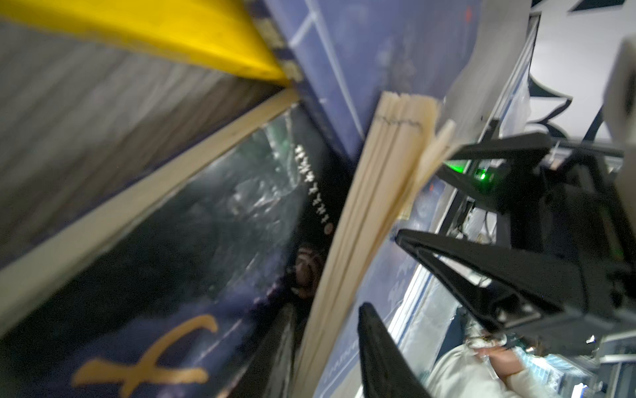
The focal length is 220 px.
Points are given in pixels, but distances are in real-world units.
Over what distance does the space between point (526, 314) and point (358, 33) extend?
0.480 feet

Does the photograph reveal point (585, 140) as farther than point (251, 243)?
Yes

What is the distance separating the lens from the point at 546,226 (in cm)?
12.9

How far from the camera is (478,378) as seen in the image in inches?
29.22

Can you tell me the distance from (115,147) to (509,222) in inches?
8.77

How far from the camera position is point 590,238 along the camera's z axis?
108 millimetres

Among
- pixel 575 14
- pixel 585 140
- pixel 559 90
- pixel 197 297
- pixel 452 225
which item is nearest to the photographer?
pixel 197 297

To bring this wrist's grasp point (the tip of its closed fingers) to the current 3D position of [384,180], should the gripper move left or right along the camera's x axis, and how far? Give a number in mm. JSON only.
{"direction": "right", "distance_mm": 22}

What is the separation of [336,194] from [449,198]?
24.4 centimetres

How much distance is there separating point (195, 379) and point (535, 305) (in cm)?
14.4

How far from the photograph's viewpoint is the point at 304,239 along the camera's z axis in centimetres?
8.8

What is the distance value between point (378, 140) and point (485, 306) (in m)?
0.12

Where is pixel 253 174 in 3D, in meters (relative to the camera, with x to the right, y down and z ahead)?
(-0.021, -0.004, 0.063)

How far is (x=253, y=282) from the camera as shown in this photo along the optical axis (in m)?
0.07

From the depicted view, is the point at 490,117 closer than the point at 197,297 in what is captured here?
No

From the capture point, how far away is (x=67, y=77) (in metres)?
0.05

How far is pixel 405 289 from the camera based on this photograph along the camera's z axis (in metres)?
0.26

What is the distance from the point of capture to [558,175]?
15.2 cm

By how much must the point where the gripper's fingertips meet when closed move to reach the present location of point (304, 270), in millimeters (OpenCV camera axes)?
(-8, -19, 0)

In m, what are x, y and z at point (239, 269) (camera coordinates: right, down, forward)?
(-0.027, 0.023, 0.069)

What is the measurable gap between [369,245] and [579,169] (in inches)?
6.42

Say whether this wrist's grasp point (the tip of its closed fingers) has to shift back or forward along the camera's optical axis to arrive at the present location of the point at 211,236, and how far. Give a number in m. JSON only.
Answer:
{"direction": "back", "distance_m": 0.035}

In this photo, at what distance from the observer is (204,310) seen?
64 mm

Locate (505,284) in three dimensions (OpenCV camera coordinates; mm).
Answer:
(88, 44, 109)

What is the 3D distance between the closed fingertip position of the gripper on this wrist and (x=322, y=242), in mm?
30

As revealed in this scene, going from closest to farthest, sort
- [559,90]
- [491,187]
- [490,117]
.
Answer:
1. [491,187]
2. [490,117]
3. [559,90]

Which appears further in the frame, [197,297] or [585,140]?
[585,140]
